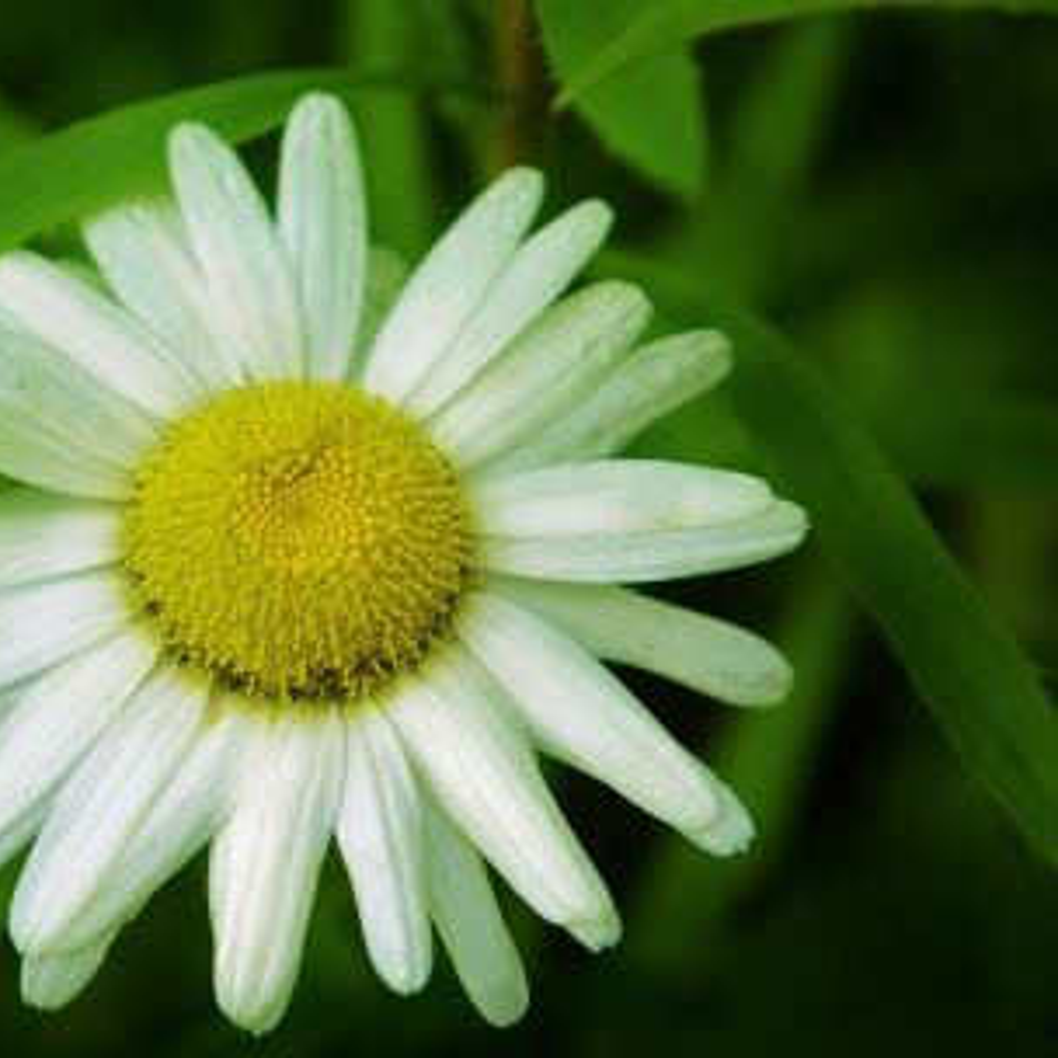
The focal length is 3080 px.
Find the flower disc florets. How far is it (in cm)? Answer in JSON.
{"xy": [297, 541], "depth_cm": 15.9}
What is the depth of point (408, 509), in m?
0.16
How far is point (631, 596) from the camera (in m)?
0.16
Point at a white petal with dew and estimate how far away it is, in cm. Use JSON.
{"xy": [645, 551], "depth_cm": 15.6}
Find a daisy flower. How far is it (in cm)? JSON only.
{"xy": [283, 575], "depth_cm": 15.9}
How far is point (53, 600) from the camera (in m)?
0.16
